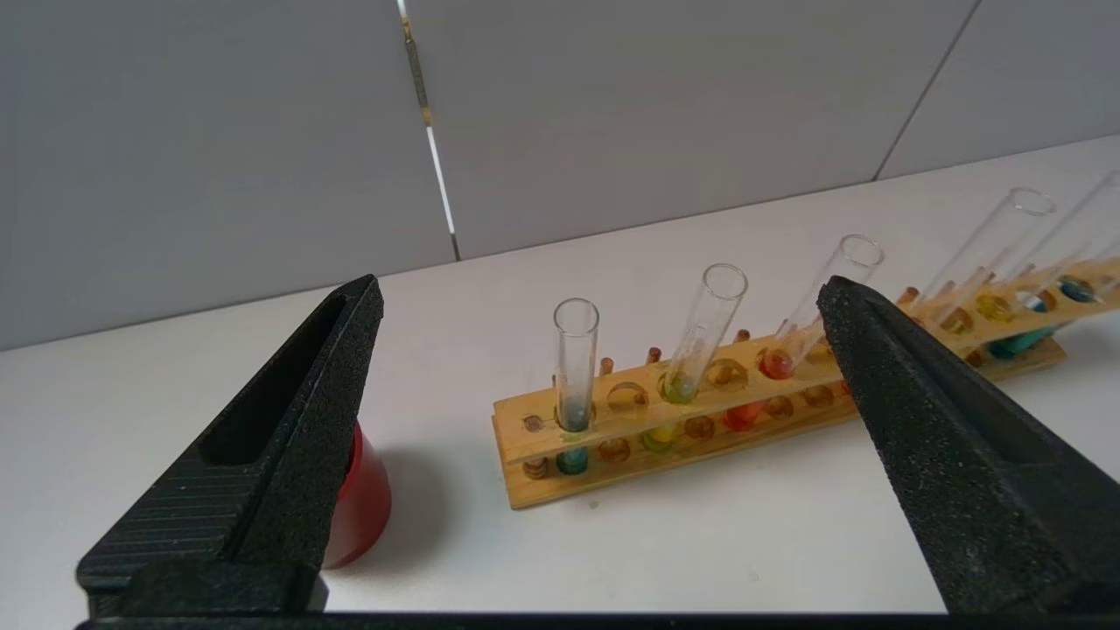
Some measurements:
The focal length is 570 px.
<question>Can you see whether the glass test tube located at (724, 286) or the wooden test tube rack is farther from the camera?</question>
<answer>the wooden test tube rack</answer>
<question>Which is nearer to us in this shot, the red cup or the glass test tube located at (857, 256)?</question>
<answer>the glass test tube</answer>
